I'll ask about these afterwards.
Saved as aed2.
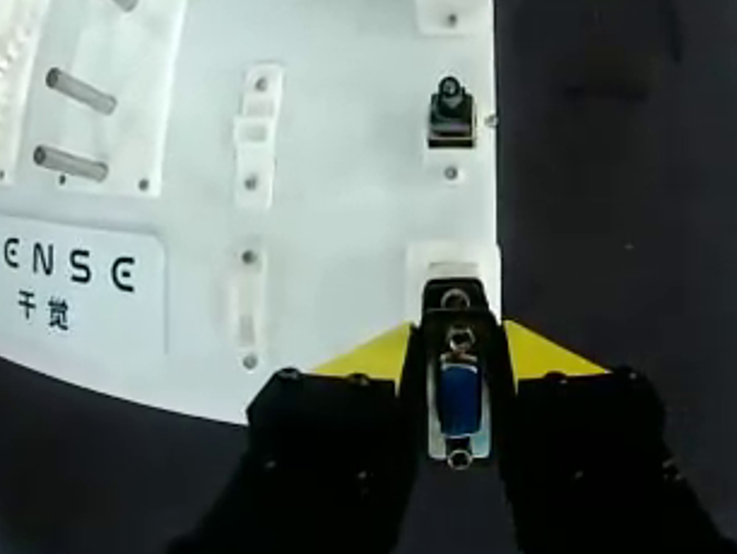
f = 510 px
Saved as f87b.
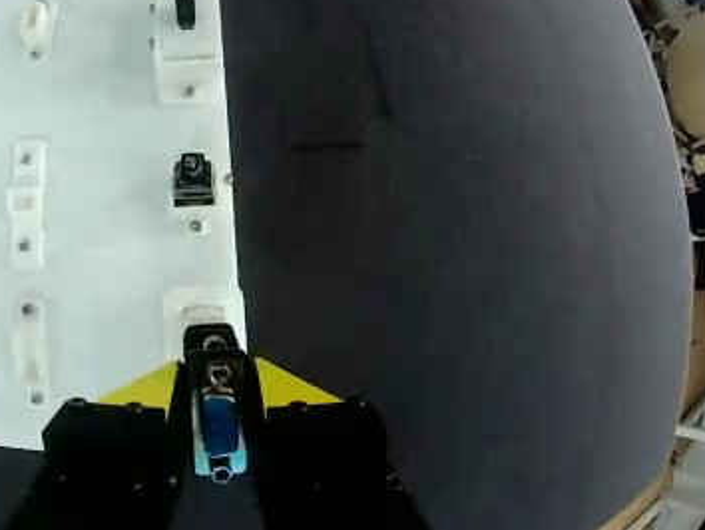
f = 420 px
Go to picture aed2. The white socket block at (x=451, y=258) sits 0.189 m from the camera.
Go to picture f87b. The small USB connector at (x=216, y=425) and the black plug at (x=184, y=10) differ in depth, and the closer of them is the small USB connector.
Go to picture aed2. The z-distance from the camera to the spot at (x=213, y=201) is 0.202 m.
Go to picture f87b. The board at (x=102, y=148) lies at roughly 0.156 m from the camera.
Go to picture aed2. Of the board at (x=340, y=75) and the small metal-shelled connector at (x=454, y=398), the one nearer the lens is the small metal-shelled connector.
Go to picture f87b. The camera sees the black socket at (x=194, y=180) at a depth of 0.149 m.
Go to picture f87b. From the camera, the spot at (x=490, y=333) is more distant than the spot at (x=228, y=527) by 0.053 m.
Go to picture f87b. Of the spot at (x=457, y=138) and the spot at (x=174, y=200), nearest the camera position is the spot at (x=174, y=200).
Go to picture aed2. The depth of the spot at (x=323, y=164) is 0.195 m.
